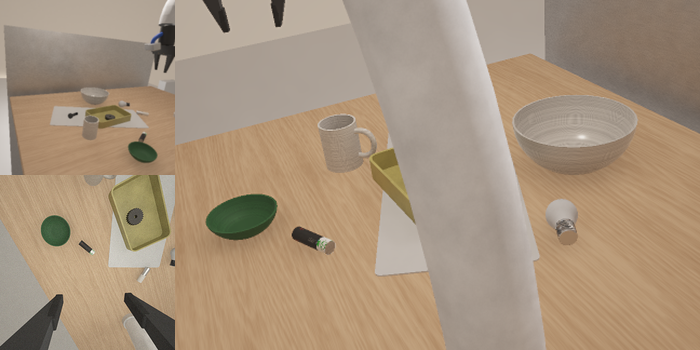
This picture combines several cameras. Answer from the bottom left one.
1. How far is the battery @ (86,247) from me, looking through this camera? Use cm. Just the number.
37.3
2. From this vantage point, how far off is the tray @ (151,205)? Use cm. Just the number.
35.9
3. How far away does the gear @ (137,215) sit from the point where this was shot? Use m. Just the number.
0.350
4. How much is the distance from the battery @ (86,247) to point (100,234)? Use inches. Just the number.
3.0
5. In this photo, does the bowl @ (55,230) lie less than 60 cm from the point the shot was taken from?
yes
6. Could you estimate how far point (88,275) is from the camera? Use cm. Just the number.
43.0
